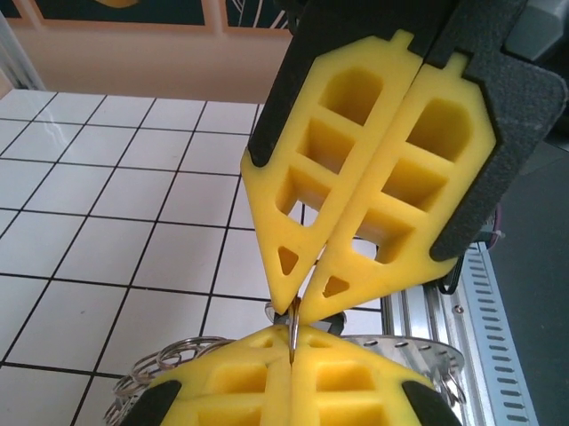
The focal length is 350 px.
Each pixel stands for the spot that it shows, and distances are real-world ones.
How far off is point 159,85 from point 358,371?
2.503ft

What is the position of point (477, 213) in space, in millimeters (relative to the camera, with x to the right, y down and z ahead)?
(41, 0, 73)

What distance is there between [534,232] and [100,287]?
1.848 feet

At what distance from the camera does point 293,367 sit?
6.9 cm

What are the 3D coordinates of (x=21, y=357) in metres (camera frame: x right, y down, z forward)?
(-0.276, 0.151, 0.368)

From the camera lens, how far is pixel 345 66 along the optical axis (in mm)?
75

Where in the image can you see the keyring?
[170,358]

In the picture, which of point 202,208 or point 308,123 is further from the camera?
point 202,208

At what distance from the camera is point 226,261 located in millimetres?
443

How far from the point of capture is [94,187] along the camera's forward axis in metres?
0.524

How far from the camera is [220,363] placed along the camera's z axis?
2.80 inches

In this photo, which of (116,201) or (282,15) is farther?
(282,15)

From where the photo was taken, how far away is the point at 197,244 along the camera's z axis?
459 mm

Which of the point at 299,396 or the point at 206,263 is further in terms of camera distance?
the point at 206,263

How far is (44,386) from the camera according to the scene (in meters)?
0.350

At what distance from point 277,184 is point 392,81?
0.033 meters

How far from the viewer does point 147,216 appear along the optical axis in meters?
0.489
